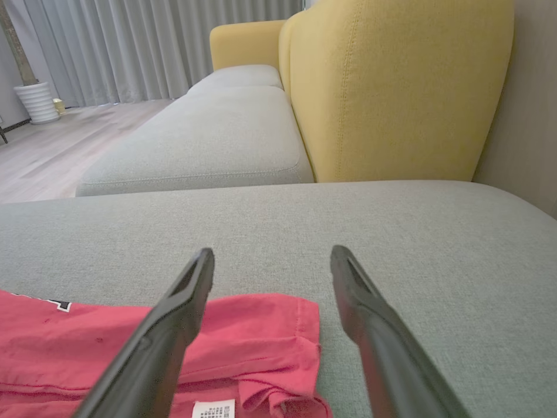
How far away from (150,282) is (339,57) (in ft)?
1.556

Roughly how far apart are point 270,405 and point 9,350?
204mm

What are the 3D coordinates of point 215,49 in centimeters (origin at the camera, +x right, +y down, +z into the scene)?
(-56.9, -142.0, 266.4)

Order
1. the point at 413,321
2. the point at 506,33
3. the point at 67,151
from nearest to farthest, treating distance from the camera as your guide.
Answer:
1. the point at 413,321
2. the point at 506,33
3. the point at 67,151

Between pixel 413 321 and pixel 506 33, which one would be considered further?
pixel 506 33

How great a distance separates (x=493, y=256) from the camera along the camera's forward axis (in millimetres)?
302

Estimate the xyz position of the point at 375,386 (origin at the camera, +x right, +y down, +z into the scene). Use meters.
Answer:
(0.023, 0.042, 0.066)

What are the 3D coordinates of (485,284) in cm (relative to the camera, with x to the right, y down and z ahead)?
(19.3, 7.1, 26.8)

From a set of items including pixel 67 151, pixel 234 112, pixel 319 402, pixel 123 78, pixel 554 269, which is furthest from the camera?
pixel 123 78

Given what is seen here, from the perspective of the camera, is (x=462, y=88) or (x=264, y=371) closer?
(x=264, y=371)

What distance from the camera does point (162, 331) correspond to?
0.071m

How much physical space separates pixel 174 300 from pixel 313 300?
18.9cm

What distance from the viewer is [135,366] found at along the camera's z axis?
0.060 meters

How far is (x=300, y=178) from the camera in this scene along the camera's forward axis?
668 millimetres

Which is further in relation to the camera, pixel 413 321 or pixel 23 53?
pixel 23 53

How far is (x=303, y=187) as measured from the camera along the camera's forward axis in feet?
1.569

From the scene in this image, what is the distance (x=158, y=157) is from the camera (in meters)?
0.687

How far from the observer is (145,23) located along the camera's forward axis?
3.298m

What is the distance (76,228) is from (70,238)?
0.096 ft

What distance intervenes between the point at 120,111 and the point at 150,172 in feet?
10.275

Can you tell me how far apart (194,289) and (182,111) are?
1069 mm

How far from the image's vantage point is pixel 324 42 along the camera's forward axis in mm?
585

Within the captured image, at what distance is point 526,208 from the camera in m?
0.408
